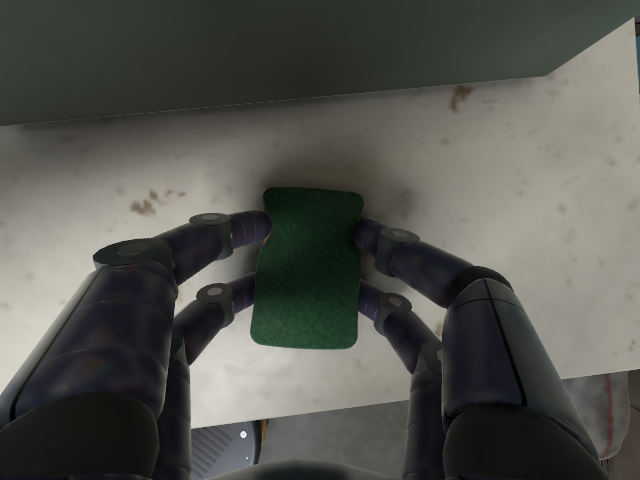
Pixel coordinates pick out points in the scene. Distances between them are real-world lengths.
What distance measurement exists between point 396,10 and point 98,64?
139mm

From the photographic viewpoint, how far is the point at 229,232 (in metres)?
0.119

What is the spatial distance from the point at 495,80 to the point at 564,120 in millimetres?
65

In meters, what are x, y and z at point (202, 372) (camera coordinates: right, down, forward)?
(-0.085, 0.096, 0.170)

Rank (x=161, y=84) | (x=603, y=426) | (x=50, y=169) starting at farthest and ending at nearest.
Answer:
(x=603, y=426)
(x=50, y=169)
(x=161, y=84)

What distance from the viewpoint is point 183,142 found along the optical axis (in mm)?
166

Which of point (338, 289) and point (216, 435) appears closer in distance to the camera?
point (338, 289)

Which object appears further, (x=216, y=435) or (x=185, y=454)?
(x=216, y=435)

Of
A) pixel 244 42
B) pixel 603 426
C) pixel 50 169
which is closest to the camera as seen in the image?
pixel 244 42

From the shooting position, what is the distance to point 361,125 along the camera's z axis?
170 mm

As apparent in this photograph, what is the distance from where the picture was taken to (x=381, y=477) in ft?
0.104

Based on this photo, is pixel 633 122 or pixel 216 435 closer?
pixel 633 122

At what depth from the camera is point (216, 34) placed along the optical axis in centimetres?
10.3

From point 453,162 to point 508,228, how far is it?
6.4 cm

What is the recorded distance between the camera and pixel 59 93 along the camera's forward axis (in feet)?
0.421

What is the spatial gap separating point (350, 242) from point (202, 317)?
0.088 meters

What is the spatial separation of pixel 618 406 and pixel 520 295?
94.5 cm

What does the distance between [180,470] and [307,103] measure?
19.4cm

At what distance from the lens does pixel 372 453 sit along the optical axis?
3.462ft

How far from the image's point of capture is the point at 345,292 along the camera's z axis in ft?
0.460

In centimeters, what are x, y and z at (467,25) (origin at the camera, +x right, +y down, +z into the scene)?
(7.1, -10.3, 11.3)

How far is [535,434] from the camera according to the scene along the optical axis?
37 mm

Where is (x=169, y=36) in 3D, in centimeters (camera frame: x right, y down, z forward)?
(-6.5, -8.8, 10.1)
